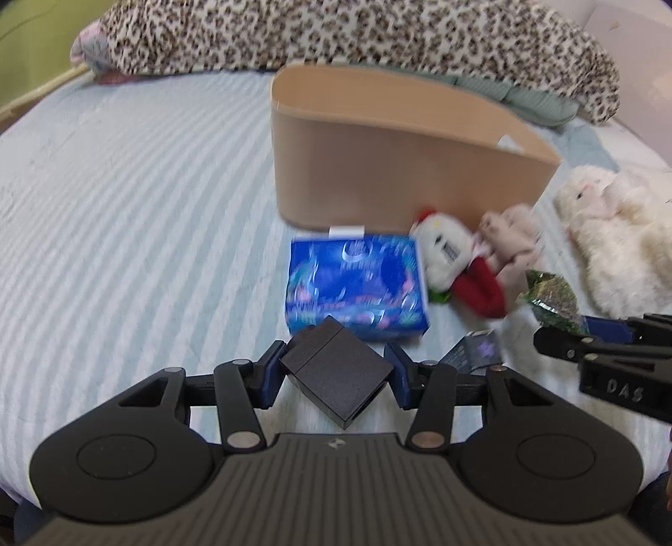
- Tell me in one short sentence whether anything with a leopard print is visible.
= Yes, there is something with a leopard print at the back.
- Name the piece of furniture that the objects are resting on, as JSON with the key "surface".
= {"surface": "bed"}
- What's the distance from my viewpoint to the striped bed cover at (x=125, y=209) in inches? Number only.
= 10.9
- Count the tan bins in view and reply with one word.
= One
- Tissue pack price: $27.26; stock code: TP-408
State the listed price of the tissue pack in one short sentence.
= The tissue pack is listed at $27.26.
